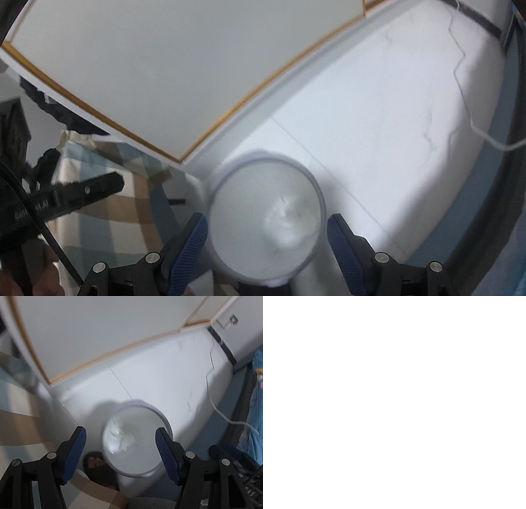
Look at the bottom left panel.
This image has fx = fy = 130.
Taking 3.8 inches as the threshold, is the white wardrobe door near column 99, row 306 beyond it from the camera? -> Yes.
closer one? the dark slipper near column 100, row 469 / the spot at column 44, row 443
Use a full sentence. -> Of the dark slipper near column 100, row 469 and the spot at column 44, row 443, the lower depth value goes to the spot at column 44, row 443.
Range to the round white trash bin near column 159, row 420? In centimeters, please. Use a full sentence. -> From where the picture was taken, the round white trash bin near column 159, row 420 is about 38.1 centimeters away.
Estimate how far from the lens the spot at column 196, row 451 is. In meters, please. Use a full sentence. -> Looking through the camera, the spot at column 196, row 451 is about 0.494 meters away.
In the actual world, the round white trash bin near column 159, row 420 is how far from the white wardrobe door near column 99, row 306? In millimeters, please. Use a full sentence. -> Taking depth into account, the round white trash bin near column 159, row 420 and the white wardrobe door near column 99, row 306 are 345 millimeters apart.
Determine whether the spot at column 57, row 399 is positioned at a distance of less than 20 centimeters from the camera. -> No.
